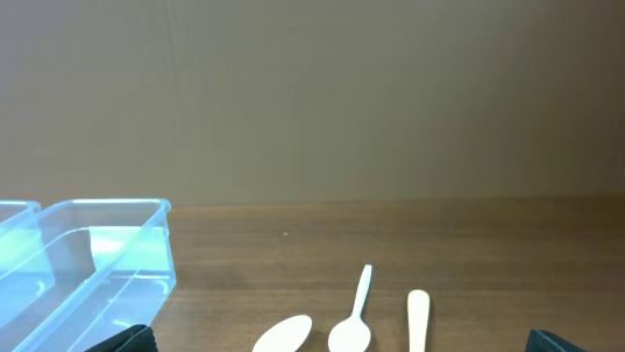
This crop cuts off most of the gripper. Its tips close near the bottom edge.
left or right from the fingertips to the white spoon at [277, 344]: Left
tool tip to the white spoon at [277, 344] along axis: 18.8 cm
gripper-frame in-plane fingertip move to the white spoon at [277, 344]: Left 5.8 cm, down 18.4 cm
